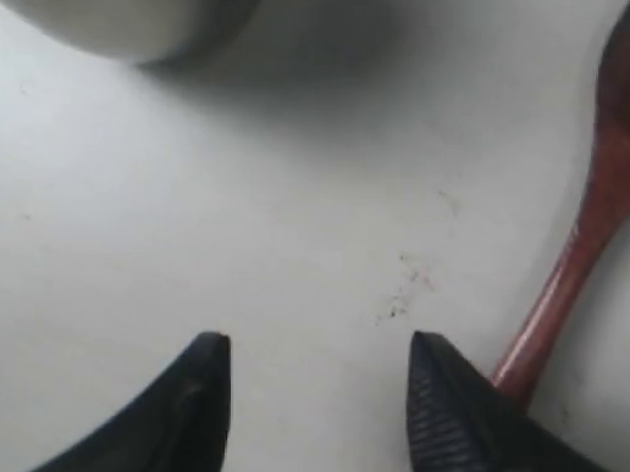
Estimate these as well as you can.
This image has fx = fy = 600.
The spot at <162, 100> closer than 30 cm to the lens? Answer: yep
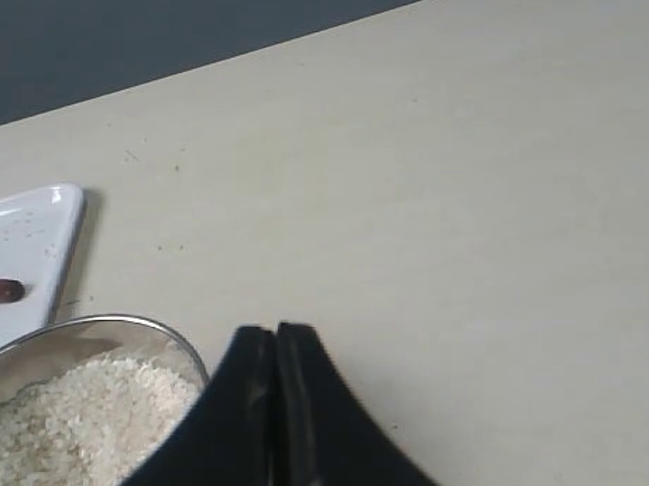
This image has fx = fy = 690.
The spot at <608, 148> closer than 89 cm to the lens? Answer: yep
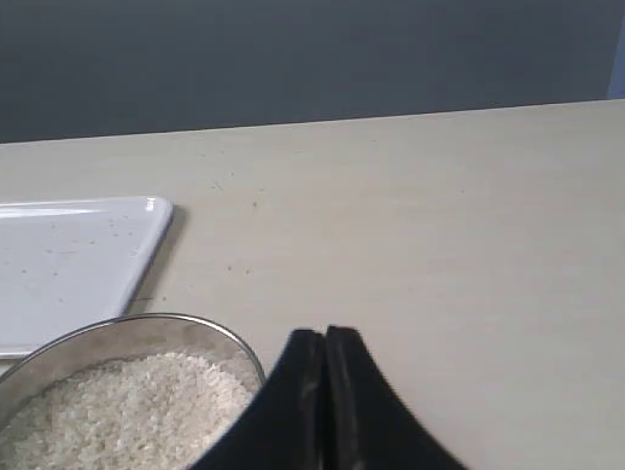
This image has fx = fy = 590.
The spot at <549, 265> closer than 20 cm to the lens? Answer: nope
